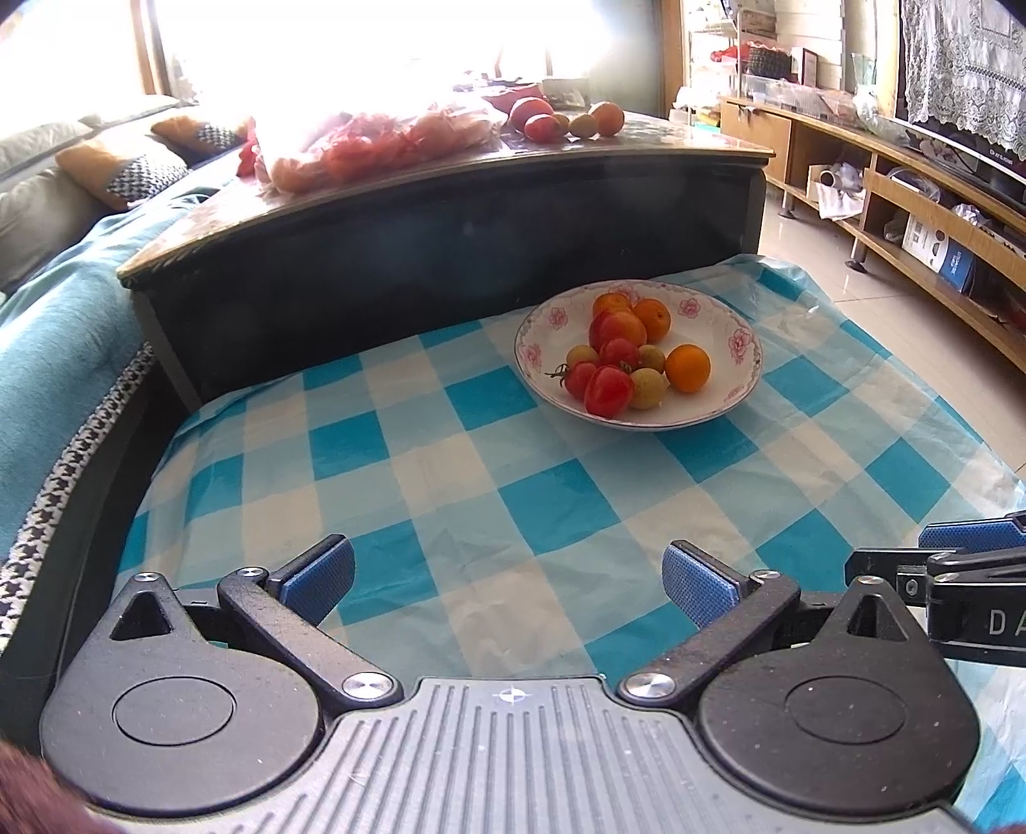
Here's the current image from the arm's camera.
If you covered the half of the photo that doesn't show the plate at [699, 319], which half would stay visible, right or left?
Right
Moving the plate at [699, 319] which way, right or left, would make it less off-centre in the picture?
Left
